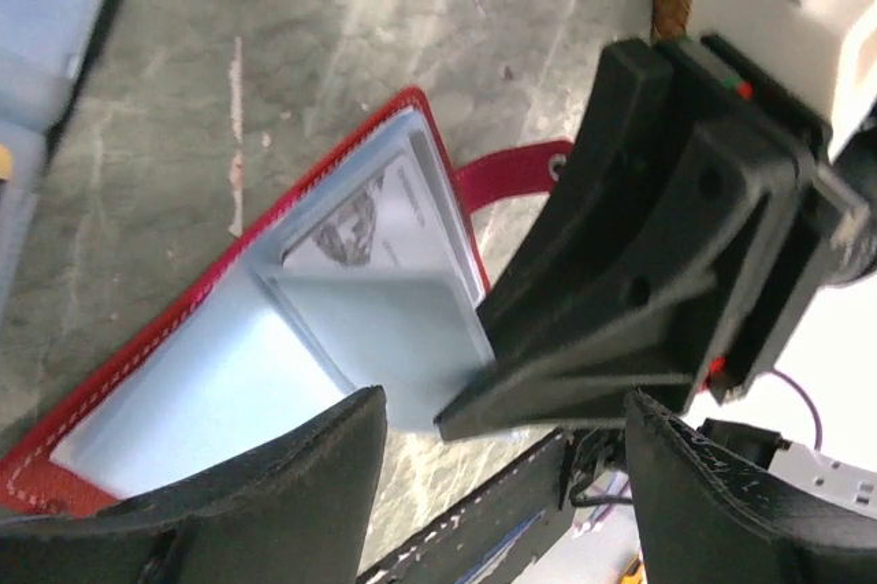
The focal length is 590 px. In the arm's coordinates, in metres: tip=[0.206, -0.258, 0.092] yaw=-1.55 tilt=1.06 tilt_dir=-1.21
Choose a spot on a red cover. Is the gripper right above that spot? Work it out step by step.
Red cover: at (32, 486)
Where the gripper would land: (349, 337)
Offset right in the image ≈ -0.075 m
Offset up in the image ≈ -0.009 m
Image right, in the arm's axes = (cos(yaw), sin(yaw)) = (cos(-1.55), sin(-1.55)) = (0.021, -1.000)
Image up, in the arm's axes = (-sin(yaw), cos(yaw)) = (1.000, 0.021)
Move = offset right × image right + offset up × image up = -0.075 × (0.021, -1.000) + (-0.009) × (1.000, 0.021) = (-0.011, 0.075) m
Target = tip + move = (0.206, -0.258) + (-0.011, 0.075) = (0.195, -0.183) m
Distance to move = √((-0.011)² + 0.075²) = 0.076 m
Lined up (within 0.02 m)? 0.076 ≥ 0.02, so no
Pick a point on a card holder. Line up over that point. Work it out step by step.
Card holder: at (225, 375)
Where the gripper would land: (349, 337)
Offset right in the image ≈ -0.025 m
Offset up in the image ≈ -0.007 m
Image right, in the arm's axes = (cos(yaw), sin(yaw)) = (cos(-1.55), sin(-1.55)) = (0.021, -1.000)
Image up, in the arm's axes = (-sin(yaw), cos(yaw)) = (1.000, 0.021)
Move = offset right × image right + offset up × image up = -0.025 × (0.021, -1.000) + (-0.007) × (1.000, 0.021) = (-0.008, 0.025) m
Target = tip + move = (0.206, -0.258) + (-0.008, 0.025) = (0.198, -0.233) m
Distance to move = √((-0.008)² + 0.025²) = 0.026 m
Lined up to begin with (within 0.02 m)? 0.026 ≥ 0.02, so no
